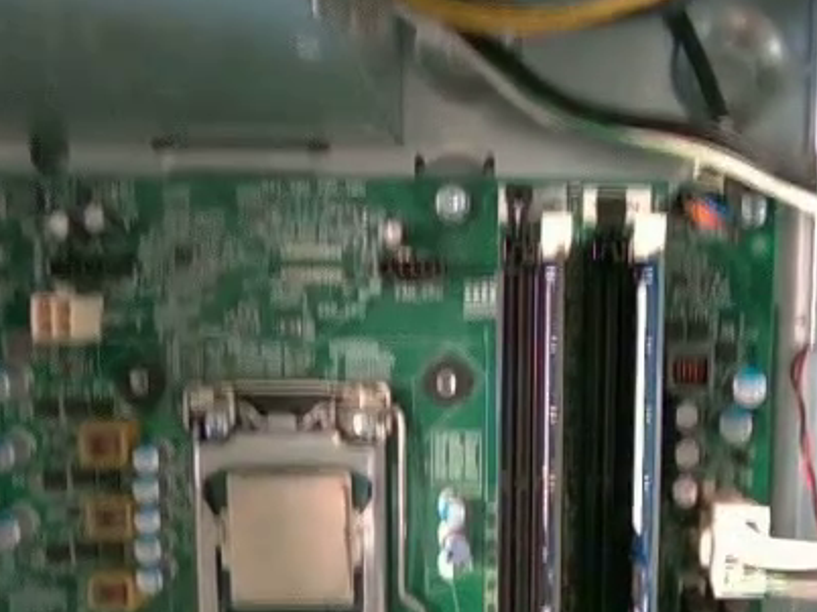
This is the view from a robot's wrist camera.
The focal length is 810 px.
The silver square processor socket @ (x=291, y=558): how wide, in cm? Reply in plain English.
In reality, the silver square processor socket @ (x=291, y=558) is 3.2 cm wide.
